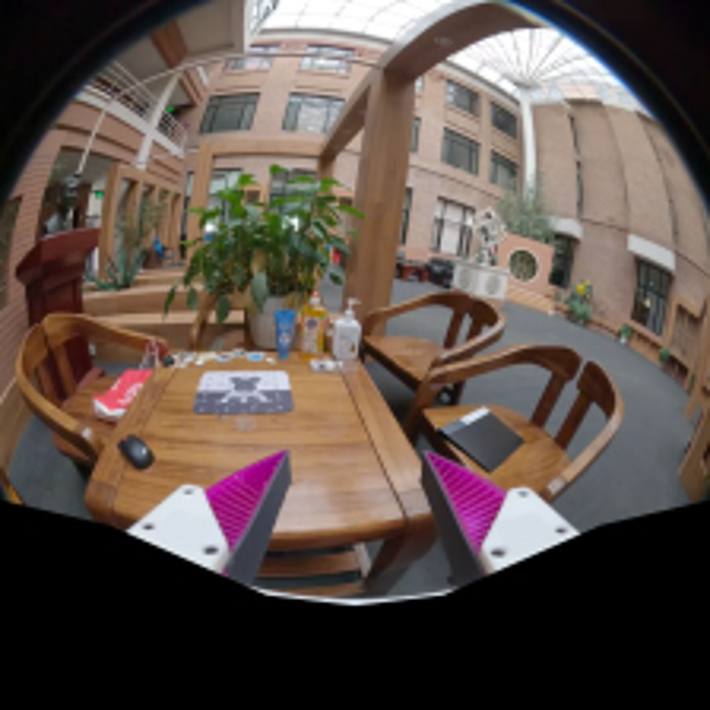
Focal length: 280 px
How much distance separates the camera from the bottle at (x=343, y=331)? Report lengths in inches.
35 in.
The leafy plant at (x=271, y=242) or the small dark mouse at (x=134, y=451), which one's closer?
The small dark mouse.
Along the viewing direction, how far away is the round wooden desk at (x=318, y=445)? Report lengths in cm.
54 cm.
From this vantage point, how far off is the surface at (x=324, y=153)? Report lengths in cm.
379 cm.
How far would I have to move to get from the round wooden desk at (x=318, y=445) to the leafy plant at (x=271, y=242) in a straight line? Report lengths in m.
1.03 m.
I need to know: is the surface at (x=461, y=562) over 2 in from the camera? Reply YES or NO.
YES.
